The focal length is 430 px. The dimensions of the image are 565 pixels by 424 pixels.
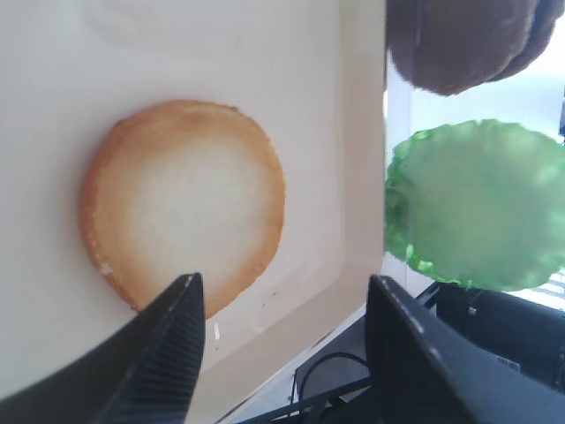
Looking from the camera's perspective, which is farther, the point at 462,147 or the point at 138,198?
the point at 462,147

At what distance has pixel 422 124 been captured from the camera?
1.132ft

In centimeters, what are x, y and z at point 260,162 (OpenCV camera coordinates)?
(-1.1, -1.5, 20.7)

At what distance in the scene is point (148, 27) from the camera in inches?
6.60

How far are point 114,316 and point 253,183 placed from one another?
3.41 inches

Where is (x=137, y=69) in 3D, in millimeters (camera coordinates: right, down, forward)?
(-57, -48, 169)

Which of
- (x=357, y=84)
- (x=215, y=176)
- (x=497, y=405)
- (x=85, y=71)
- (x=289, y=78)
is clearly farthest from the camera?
(x=357, y=84)

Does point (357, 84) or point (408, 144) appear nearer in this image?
point (357, 84)

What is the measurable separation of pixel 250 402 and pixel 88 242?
11.9cm

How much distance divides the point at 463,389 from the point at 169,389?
2.21 inches

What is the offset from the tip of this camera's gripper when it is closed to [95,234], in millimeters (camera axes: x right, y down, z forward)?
(-72, -12, 43)

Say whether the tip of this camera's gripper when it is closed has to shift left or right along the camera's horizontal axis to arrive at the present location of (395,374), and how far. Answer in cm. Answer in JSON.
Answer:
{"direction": "right", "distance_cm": 2.4}

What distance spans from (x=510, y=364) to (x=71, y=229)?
45.4 cm

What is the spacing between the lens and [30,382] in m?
0.168

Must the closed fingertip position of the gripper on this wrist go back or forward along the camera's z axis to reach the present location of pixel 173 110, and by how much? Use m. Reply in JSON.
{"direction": "forward", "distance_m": 0.052}

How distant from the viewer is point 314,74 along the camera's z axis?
0.236m

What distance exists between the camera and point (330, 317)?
27.0 centimetres

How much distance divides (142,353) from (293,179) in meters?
0.173

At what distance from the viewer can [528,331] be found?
0.432 m

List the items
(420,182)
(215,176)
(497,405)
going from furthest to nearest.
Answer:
1. (420,182)
2. (215,176)
3. (497,405)

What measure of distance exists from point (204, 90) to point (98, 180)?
6.0 centimetres

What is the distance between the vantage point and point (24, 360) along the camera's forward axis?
16.5 centimetres

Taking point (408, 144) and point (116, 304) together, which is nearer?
point (116, 304)

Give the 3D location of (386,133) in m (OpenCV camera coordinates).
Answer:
(0.061, -0.035, 0.257)

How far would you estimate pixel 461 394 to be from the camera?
0.065 metres

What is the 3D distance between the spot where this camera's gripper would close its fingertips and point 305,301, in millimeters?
162

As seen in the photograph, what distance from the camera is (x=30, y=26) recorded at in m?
0.141
